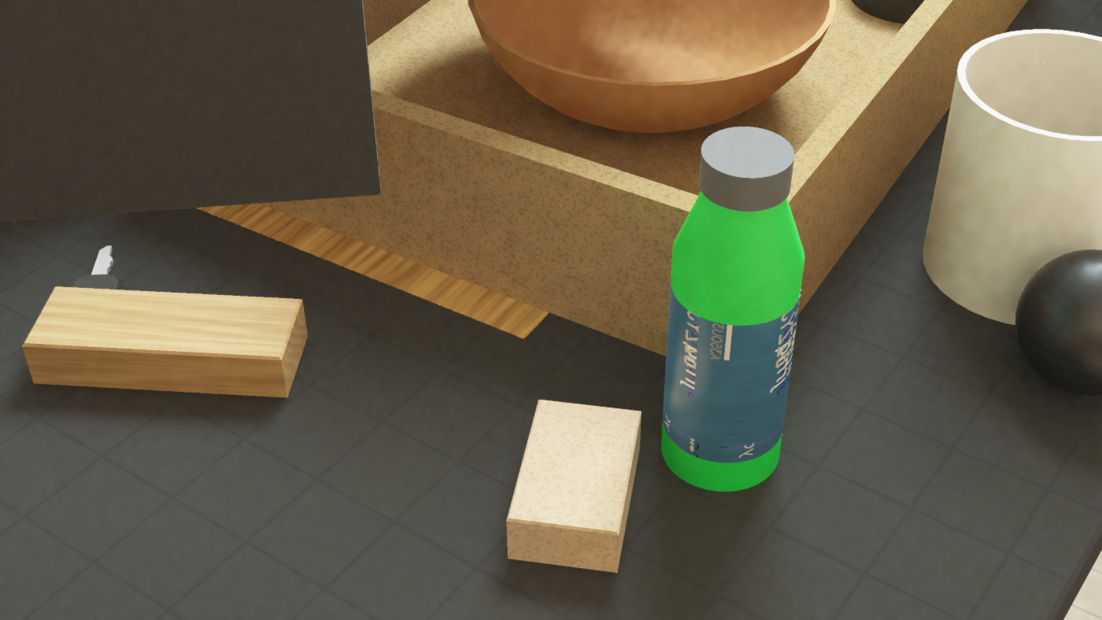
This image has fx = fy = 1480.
Prompt: Calculate the distance from the bottle @ 733,315 to the surface at 436,205. Use metres.
Response: About 0.179 m apart.

Prompt: How far back from the lens is the bowl @ 652,55, in metres?
Response: Estimated at 0.780 m.

Prompt: how far away is the box @ 575,486 from the camera in this shot
Use metres.
Response: Around 0.522 m.

Prompt: how far is the bowl @ 652,55 from the surface at 671,137 in real life
Use metres.
Response: Looks like 0.073 m.

